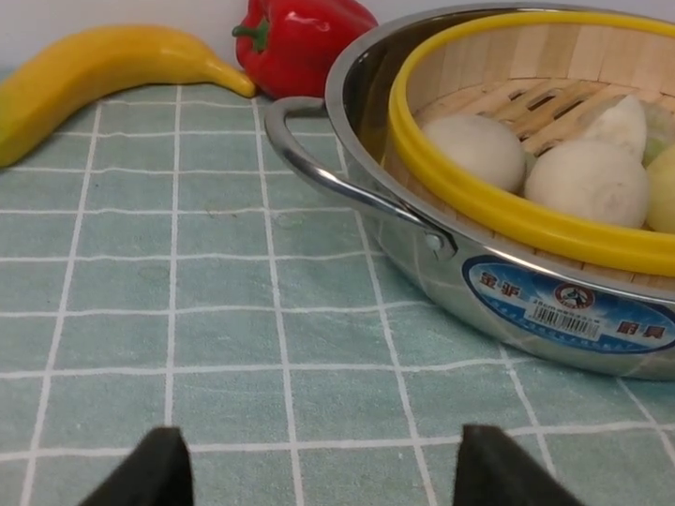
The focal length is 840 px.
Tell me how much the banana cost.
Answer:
Can't tell from the photo
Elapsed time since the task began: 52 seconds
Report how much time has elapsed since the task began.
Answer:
52 seconds have elapsed since the task began.
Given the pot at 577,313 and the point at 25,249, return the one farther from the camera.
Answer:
The point at 25,249
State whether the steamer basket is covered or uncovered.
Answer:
The steamer basket is uncovered, with its contents in view.
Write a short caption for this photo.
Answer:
Steamer basket and produce on checked cloth
